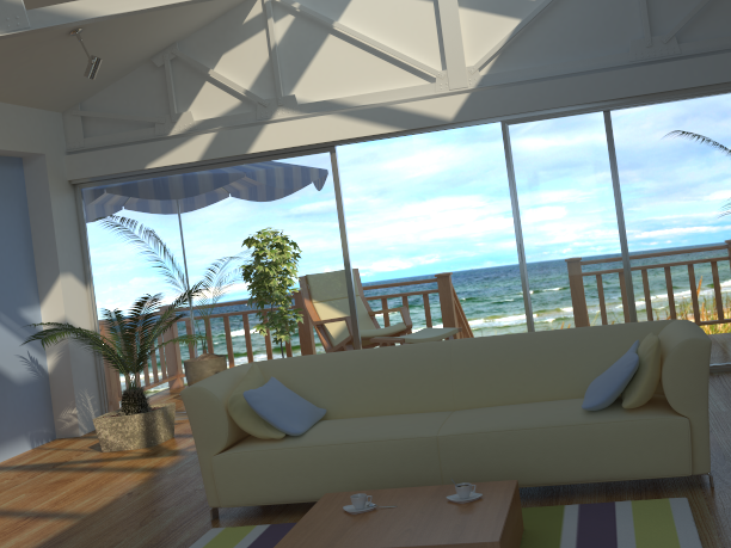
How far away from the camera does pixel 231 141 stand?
8112 millimetres

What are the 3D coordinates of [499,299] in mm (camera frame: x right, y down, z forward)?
(1817, 335, 14398)

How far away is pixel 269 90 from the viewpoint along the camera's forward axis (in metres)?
8.12

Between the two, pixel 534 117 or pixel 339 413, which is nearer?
pixel 339 413

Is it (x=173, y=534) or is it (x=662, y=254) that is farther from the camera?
(x=662, y=254)

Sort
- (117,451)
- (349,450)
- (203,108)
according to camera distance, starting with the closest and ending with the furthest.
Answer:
1. (349,450)
2. (117,451)
3. (203,108)

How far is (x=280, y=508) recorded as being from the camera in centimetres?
518

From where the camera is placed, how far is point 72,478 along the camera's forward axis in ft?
21.6

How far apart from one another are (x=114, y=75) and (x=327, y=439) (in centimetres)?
443

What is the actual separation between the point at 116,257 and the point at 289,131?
5.86ft

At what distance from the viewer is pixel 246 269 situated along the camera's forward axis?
7.77 metres

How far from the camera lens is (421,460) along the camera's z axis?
4.79 m

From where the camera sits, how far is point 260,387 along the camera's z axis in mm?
5216

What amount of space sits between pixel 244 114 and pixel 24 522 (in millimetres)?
3705

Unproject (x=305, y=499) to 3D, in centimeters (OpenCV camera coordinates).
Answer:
(-28, 104, 492)

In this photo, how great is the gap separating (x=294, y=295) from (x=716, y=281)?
3098 millimetres

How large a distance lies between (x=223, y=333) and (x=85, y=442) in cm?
132

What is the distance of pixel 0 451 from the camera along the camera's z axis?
24.6 feet

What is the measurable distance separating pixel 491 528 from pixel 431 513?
0.33 metres

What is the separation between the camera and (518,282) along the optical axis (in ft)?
47.1

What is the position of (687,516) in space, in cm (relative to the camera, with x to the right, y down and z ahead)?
(125, 94, 418)

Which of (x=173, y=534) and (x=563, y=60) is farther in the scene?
(x=563, y=60)

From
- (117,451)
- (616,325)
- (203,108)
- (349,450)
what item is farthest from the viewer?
(203,108)
